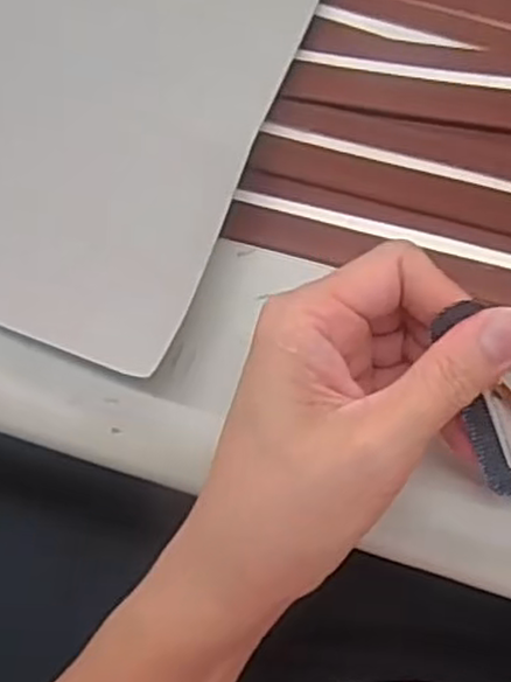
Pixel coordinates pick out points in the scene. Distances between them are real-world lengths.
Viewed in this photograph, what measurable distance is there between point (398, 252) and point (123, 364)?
10.9cm

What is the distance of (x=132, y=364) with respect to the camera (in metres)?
0.300

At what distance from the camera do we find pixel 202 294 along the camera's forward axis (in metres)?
0.323

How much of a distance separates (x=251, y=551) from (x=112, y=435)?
0.344ft

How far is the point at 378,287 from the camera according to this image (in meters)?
0.250

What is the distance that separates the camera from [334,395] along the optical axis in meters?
0.245

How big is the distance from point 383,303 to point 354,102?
0.333 feet

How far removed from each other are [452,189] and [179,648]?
7.35 inches

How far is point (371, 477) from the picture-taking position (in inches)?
9.09

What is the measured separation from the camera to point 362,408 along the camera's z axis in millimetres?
240

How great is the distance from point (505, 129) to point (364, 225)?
0.065 m

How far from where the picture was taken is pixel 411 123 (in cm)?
31.1

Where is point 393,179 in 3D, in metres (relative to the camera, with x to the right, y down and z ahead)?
(0.053, -0.062, 0.310)

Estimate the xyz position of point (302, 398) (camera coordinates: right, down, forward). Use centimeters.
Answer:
(1.5, 1.7, 24.2)

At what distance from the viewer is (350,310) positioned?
0.247m

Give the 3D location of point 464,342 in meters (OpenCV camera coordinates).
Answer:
(0.063, 0.001, 0.240)

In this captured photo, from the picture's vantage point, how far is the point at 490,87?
0.306m

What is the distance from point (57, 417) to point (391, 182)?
0.155 metres
